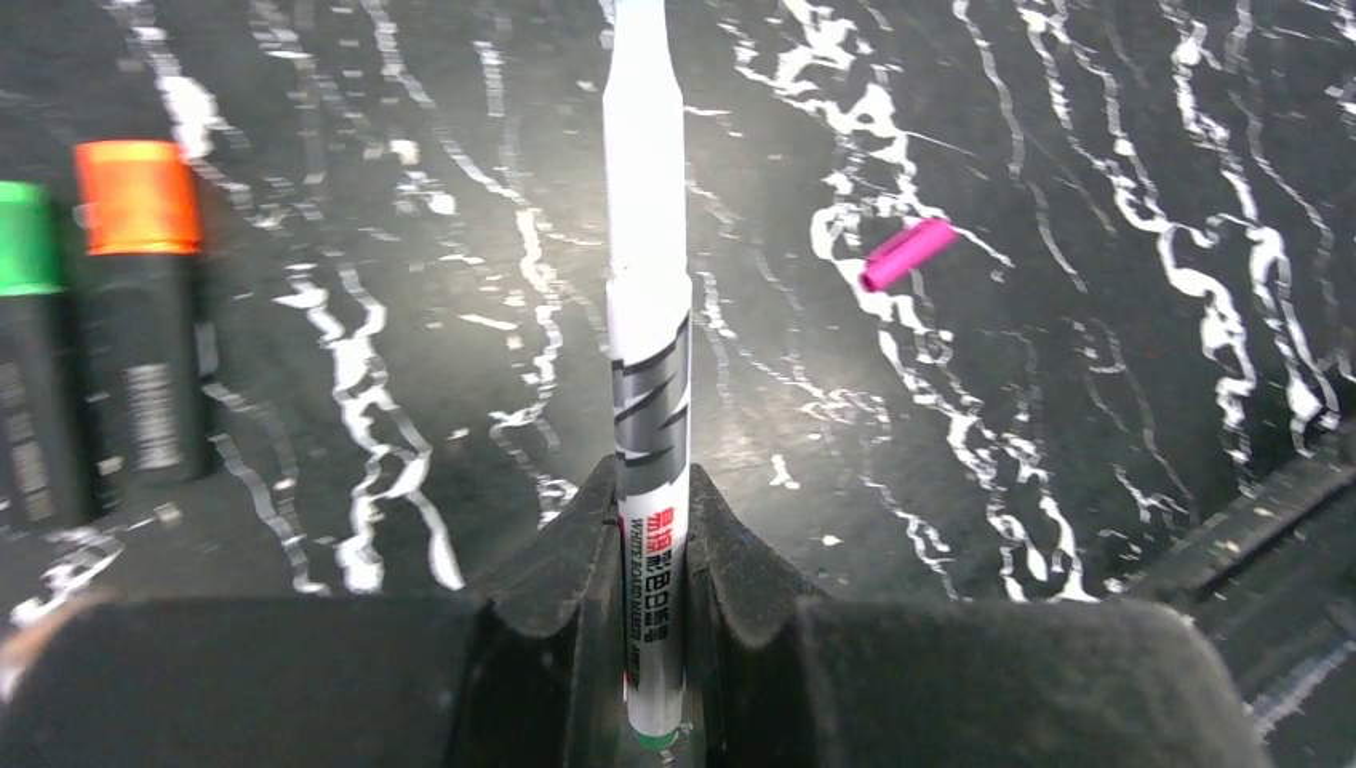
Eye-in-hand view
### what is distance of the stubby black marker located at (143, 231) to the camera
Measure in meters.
0.211

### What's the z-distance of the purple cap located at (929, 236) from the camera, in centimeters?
27.6

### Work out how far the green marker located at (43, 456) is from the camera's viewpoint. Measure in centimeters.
21.3

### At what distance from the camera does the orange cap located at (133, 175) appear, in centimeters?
21.0

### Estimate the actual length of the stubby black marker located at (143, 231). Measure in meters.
0.106

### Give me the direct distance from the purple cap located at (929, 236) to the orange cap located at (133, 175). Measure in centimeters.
27.7

